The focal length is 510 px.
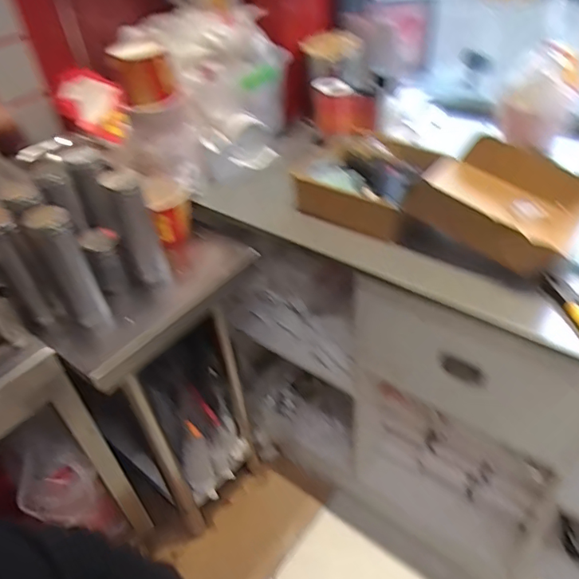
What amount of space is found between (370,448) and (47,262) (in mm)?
895

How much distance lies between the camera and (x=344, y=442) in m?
1.40

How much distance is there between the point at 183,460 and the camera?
1.20m

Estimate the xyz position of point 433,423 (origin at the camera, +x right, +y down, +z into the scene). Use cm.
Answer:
(32.5, 30.2, 114.3)

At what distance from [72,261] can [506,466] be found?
0.91 meters

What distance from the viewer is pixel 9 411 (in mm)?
819

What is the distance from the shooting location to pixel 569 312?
687 millimetres

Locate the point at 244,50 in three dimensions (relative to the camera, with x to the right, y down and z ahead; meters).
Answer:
(-0.097, -0.514, 1.089)

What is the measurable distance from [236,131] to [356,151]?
246 millimetres

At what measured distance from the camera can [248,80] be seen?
1074 millimetres

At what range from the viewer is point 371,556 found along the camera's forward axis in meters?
1.30

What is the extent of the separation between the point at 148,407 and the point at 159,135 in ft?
1.90

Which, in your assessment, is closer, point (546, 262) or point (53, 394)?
point (546, 262)

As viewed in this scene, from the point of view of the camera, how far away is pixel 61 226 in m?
0.76

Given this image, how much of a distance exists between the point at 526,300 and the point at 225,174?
2.084ft

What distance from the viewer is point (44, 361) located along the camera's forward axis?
0.82m

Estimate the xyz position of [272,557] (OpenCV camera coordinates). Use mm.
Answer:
(-44, 693, 1307)

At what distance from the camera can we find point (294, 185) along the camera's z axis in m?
0.95

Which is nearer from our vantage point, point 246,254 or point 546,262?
point 546,262

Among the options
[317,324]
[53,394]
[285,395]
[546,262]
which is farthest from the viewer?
[285,395]

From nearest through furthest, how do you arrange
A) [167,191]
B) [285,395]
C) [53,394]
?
1. [53,394]
2. [167,191]
3. [285,395]

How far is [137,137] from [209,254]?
283 millimetres

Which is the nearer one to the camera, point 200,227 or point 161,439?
point 200,227
